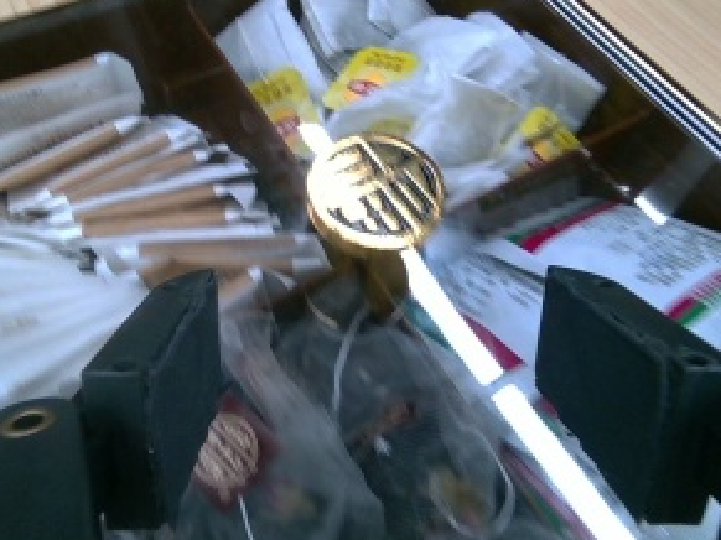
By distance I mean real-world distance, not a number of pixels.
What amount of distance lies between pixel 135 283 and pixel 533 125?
149 millimetres

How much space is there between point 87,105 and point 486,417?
0.162 metres

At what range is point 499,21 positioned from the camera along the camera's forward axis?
212 millimetres

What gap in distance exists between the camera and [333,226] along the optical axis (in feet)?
0.392

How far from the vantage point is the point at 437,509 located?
124mm

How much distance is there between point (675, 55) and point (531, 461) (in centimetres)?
26.1

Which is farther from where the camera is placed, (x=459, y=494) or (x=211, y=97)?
(x=211, y=97)

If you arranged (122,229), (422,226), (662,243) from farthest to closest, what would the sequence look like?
(662,243), (122,229), (422,226)

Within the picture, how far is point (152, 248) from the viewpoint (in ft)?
0.478

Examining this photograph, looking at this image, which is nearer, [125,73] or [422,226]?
[422,226]

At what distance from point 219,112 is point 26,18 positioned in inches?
2.69

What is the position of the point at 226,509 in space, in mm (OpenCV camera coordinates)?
(-29, 52, 115)

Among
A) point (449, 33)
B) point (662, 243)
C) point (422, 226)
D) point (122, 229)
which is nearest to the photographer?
point (422, 226)

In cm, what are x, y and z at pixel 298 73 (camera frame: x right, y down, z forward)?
(-2.3, -7.2, 19.6)

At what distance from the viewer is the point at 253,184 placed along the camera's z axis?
179 mm

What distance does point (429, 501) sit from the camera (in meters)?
0.124

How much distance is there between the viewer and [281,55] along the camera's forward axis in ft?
0.650

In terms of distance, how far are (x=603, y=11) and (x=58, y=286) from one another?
31.2 cm

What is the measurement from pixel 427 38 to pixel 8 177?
154 millimetres

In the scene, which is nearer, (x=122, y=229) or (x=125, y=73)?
(x=122, y=229)

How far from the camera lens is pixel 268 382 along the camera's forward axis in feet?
0.429

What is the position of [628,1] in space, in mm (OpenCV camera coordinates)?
(152, -153, 311)

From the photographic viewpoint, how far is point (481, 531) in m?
0.123
